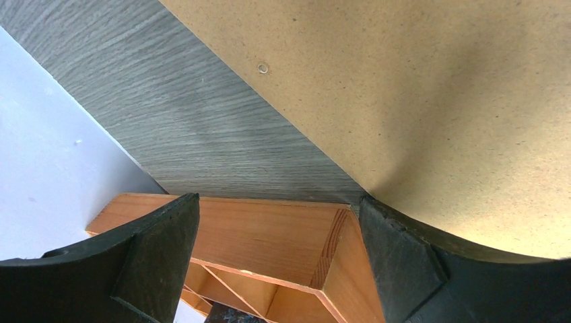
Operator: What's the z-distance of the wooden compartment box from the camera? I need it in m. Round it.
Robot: 0.15
